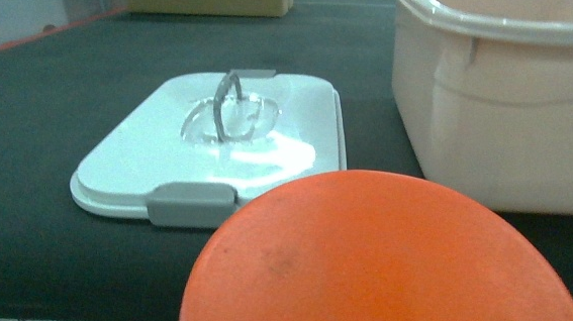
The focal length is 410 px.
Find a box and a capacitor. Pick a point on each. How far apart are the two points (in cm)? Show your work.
Box: pixel (506, 93), depth ≈ 24.6 cm
Capacitor: pixel (385, 303), depth ≈ 6.5 cm
Gap in the image plane ≈ 13.5 cm
Depth gap = 24.6 − 6.5 = 18.1 cm
Total distance = √(gap in the image plane² + depth gap²) = √(13.5² + 18.1²) = 22.6 cm
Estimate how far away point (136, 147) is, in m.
0.39
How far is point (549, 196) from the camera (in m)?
0.29
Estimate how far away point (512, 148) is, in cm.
26.9
